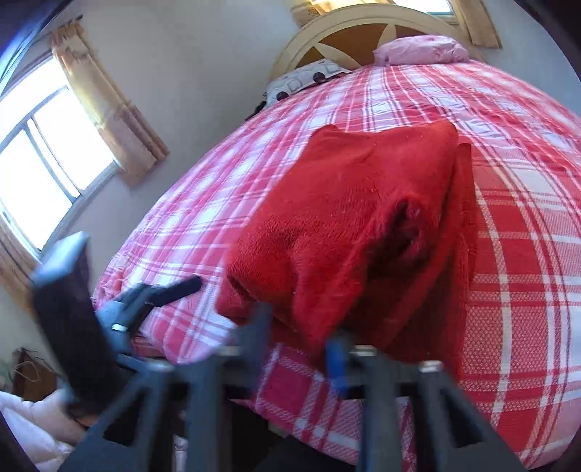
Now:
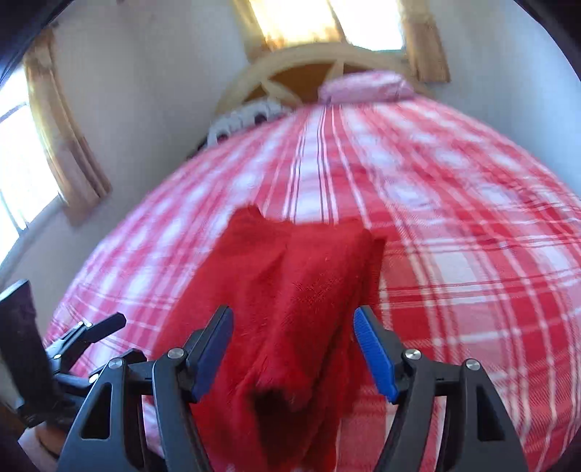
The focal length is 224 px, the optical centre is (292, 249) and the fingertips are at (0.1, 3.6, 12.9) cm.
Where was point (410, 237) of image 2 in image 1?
[490, 155]
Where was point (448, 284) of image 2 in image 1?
[532, 191]
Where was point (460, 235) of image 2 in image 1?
[533, 159]
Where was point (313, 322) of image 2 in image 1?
[427, 176]
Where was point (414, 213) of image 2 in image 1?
[489, 140]
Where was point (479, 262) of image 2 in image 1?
[554, 181]
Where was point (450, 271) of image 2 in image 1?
[531, 182]
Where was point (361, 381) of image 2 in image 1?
[474, 268]
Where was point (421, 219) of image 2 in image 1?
[497, 145]
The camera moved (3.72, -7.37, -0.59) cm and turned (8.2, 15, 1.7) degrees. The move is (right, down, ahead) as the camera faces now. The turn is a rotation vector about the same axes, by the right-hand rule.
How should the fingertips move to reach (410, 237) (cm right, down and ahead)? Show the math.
Same point in image 1: (490, 155)
Lens distortion: too large to triangulate
Estimated depth ≈ 23.7 cm
Right of the camera ≈ 13.9 cm
Down from the camera ≈ -1.4 cm
From the fingertips = (right, down, depth) - fingertips = (13.9, -1.4, 23.7) - (0.1, 3.6, 12.9) = (13.8, -5.0, 10.8) cm
Between the fingers? no
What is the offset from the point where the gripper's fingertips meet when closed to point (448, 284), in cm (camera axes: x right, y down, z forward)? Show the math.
Same point in image 1: (532, 191)
Lens distortion: too large to triangulate
Estimated depth ≈ 17.5 cm
Right of the camera ≈ 15.0 cm
Down from the camera ≈ 3.3 cm
From the fingertips = (right, down, depth) - fingertips = (15.0, 3.3, 17.5) - (0.1, 3.6, 12.9) = (14.9, -0.3, 4.6) cm
Between the fingers? no
